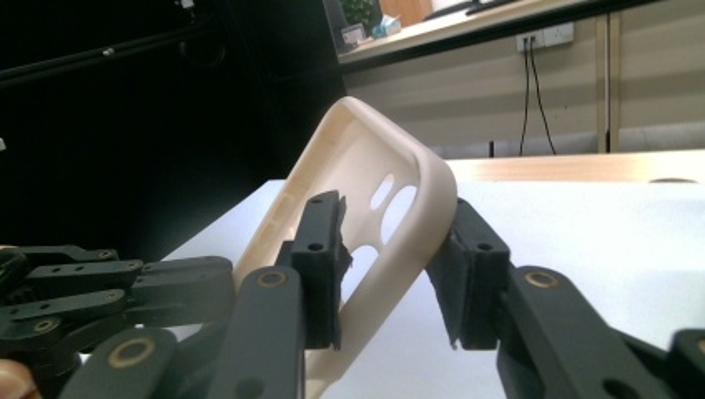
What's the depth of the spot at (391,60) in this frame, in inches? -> 45.6
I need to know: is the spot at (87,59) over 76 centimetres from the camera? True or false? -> True.
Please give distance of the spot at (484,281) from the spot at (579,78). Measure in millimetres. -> 1457
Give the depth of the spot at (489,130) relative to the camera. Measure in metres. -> 1.492
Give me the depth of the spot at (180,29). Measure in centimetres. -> 134.5
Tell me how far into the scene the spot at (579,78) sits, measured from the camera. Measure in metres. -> 1.241
